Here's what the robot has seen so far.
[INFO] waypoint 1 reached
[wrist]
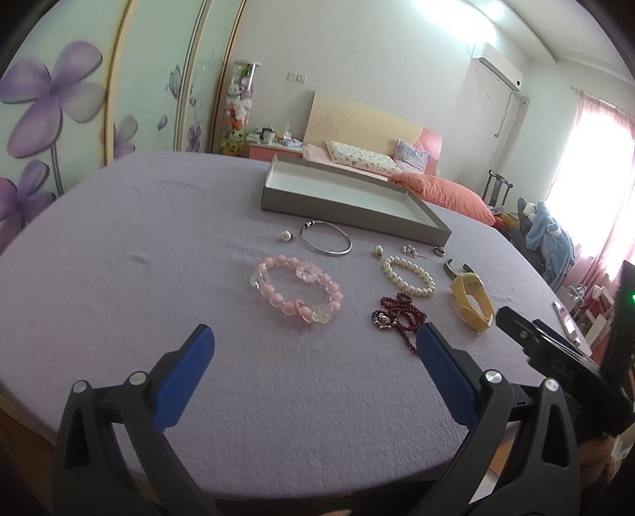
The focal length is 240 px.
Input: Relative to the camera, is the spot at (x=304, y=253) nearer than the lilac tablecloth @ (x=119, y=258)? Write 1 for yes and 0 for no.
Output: 0
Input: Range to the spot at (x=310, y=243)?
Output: around 30.0 cm
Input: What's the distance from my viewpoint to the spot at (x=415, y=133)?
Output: around 218.8 cm
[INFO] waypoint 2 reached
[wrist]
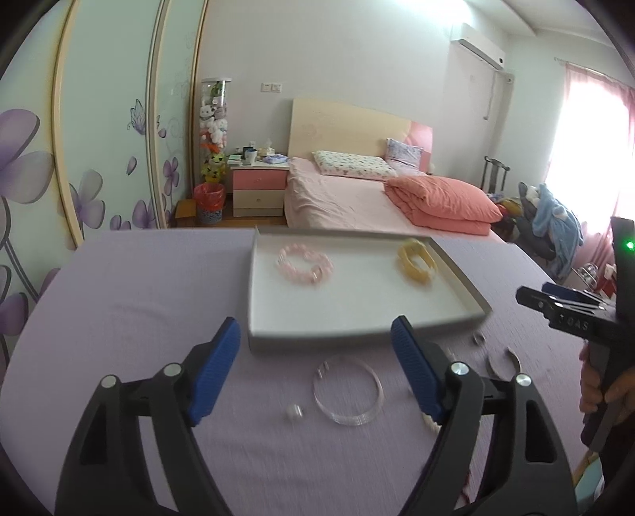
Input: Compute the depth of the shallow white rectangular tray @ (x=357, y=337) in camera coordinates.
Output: around 23.8 cm
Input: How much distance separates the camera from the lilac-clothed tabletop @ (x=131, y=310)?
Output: around 23.9 cm
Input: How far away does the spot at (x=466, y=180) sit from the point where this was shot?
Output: around 265.1 cm
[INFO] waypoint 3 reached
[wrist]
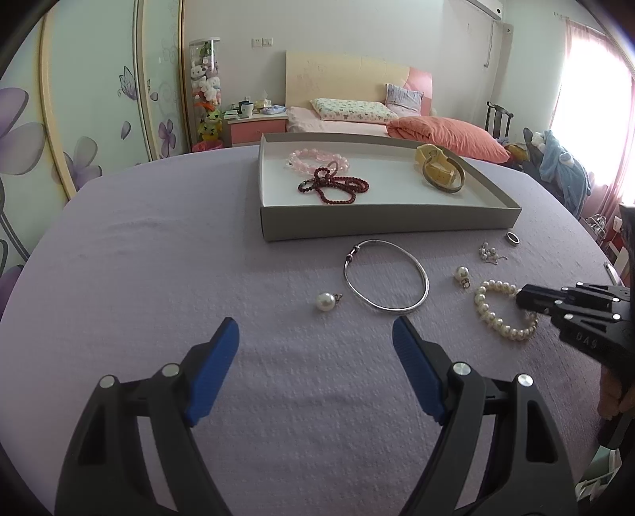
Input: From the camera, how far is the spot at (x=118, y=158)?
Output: around 75.8 cm
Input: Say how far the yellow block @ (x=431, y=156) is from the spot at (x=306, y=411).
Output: around 35.7 cm
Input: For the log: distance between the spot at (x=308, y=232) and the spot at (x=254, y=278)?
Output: around 6.0 cm
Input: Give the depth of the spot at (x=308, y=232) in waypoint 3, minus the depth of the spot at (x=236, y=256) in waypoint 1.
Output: -4.4 cm
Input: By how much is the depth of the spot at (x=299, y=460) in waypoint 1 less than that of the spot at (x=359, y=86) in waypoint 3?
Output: 167.6 cm
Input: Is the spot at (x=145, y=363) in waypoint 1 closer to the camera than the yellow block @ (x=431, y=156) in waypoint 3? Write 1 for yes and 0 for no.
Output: 1
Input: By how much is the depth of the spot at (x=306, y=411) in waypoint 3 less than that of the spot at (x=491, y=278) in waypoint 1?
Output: 25.8 cm
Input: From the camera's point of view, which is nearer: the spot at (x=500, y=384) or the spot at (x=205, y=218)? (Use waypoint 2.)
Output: the spot at (x=500, y=384)
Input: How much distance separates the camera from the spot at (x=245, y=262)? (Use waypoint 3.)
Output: around 18.7 cm
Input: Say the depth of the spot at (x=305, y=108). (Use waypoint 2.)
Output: around 182.8 cm
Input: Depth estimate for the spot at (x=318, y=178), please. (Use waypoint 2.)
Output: around 169.6 cm
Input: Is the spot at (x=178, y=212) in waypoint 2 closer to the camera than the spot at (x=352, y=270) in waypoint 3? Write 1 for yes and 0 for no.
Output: 0
